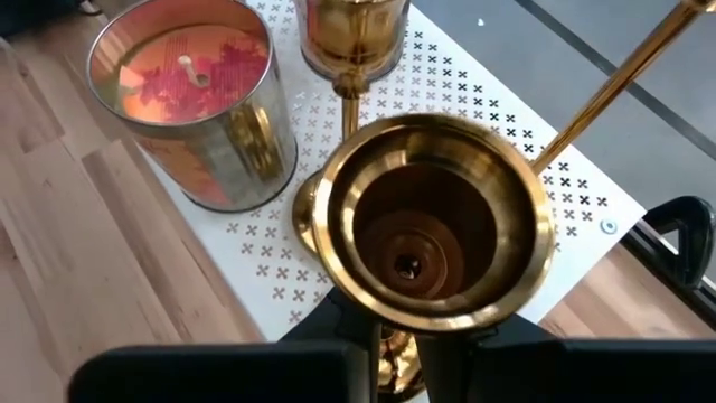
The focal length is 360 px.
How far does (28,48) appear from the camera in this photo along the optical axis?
447 mm

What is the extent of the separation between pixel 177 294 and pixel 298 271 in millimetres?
205

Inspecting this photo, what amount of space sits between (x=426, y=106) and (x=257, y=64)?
0.422ft

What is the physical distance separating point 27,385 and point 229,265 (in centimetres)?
26.8

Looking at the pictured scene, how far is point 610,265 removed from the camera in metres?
0.374

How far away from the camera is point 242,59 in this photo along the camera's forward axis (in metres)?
0.163

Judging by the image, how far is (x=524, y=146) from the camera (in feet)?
0.797

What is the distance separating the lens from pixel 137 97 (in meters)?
0.152

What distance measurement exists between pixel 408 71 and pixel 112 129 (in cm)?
35.3

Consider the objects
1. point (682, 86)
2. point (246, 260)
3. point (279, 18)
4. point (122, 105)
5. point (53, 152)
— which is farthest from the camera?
point (682, 86)

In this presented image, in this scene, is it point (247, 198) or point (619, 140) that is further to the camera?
point (619, 140)

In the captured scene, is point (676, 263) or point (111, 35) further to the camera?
point (676, 263)

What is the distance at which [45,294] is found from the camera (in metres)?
0.338

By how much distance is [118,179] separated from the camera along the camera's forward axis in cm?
38.6

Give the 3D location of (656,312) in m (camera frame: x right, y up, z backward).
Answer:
(0.289, -0.110, -0.357)

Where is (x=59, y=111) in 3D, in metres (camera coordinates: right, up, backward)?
(-0.354, 0.105, -0.415)

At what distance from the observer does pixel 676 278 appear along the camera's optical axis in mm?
354

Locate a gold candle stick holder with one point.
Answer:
[431,224]
